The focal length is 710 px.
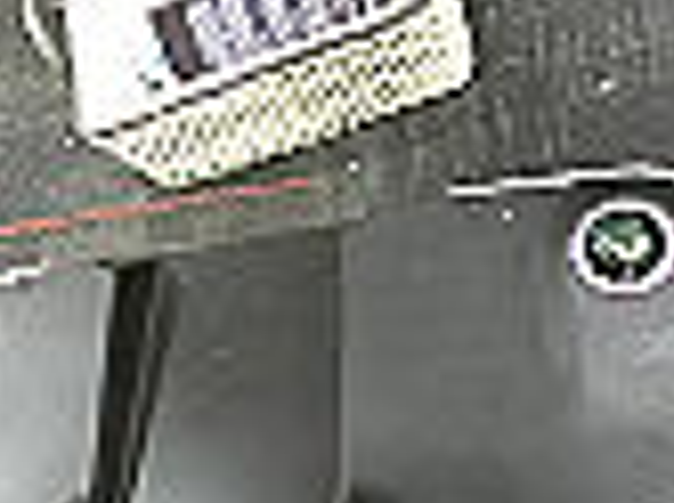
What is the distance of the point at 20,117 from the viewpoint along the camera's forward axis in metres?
0.997

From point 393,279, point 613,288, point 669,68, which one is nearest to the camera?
point 613,288

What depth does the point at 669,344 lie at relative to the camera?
1.231 feet

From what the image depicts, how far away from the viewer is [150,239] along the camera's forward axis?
2.860 ft

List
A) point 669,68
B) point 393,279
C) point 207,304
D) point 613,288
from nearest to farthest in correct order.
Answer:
point 613,288
point 393,279
point 207,304
point 669,68

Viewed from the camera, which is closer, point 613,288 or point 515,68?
point 613,288

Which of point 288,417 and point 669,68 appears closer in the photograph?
point 288,417

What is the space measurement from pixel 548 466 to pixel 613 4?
52.9 cm

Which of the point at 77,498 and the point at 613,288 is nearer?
the point at 613,288

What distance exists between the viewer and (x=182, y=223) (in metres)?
0.860

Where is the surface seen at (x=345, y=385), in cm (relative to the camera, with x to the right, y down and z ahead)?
(0.5, 8.4, 44.2)

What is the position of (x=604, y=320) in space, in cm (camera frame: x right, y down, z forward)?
(14.8, 3.8, 39.3)

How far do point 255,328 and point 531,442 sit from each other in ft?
0.736

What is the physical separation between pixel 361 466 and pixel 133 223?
0.564 metres

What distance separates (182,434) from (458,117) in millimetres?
443

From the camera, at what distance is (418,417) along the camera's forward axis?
41.7cm

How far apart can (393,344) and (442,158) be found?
363 mm

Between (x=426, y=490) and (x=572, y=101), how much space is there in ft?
1.533

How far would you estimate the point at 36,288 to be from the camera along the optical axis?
0.577 metres

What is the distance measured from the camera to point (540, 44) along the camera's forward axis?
2.447 feet

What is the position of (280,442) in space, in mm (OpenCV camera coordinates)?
(-39, 131, 482)

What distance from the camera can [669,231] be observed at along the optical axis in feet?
1.271

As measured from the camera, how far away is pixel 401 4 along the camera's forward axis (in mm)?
612
